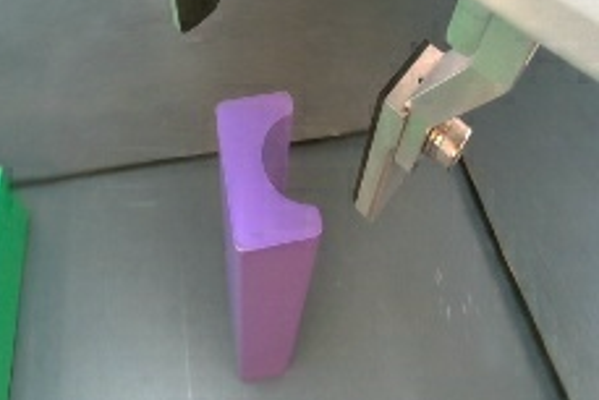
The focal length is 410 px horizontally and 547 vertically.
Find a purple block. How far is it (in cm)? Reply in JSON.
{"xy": [273, 241], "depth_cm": 15.9}
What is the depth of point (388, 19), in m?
0.353
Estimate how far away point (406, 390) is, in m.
0.279
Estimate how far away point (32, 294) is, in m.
0.301
